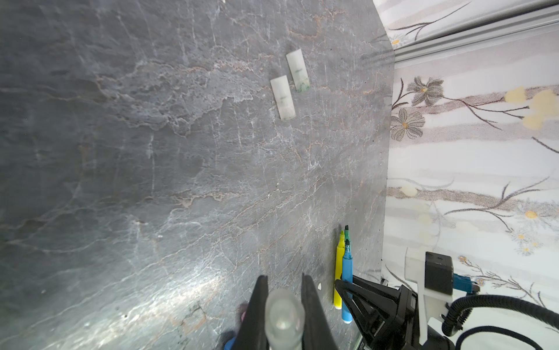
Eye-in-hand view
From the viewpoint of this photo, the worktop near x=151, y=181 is 111 mm away.
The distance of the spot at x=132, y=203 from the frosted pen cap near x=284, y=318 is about 95 mm.
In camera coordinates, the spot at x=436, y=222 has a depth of 613 mm.
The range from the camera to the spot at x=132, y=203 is 104 mm.
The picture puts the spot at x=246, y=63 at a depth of 157 mm.
